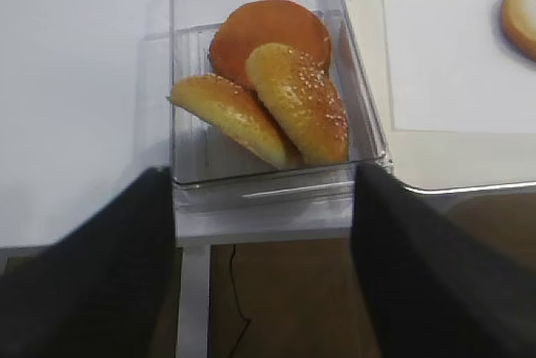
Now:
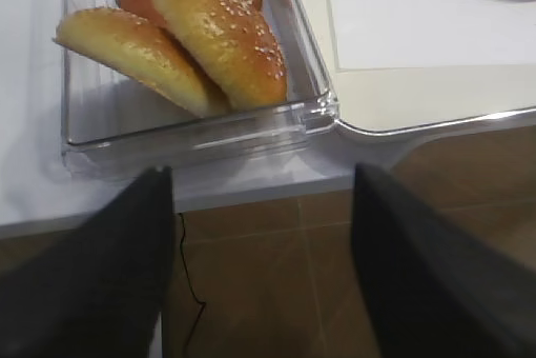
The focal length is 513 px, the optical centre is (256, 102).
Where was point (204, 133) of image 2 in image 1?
[280, 181]
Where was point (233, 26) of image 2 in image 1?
[310, 98]
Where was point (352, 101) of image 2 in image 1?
[405, 160]
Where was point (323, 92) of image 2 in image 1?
[380, 154]
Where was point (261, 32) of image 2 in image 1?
[331, 100]
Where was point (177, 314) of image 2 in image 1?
[222, 327]
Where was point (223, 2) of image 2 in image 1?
[303, 77]
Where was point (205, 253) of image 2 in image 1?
[252, 271]
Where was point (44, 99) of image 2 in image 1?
[147, 137]
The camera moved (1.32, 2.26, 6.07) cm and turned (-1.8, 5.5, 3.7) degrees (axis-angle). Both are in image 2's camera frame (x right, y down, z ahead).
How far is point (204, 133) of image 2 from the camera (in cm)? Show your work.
Same point in image 1: (280, 181)
Lens distortion: small
With the camera's turn undone = (280, 181) rotated by (1.8, -5.5, -3.7) degrees = (235, 164)
Disparity in x = 235 - 204 = 31 px
Pixels from centre = 235 - 256 = -21 px
Depth = (focal length * move right - pixels from centre * move ahead) / disparity = (513 * 1.32 - (-21) * 6.07) / 31 = (677.16 - (-127.47)) / 31 = 804.63 / 31 = 26.0 cm
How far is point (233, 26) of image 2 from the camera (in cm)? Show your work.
Same point in image 1: (310, 98)
Lens distortion: small
With the camera's turn undone = (310, 98) rotated by (1.8, -5.5, -3.7) degrees = (260, 80)
Disparity in y = 80 - 26 = 54 px
Pixels from centre = 80 - 102 = -22 px
Depth = (focal length * move down - pixels from centre * move ahead) / disparity = (513 * 2.26 - (-22) * 6.07) / 54 = (1159.38 - (-133.54)) / 54 = 1292.92 / 54 = 23.9 cm
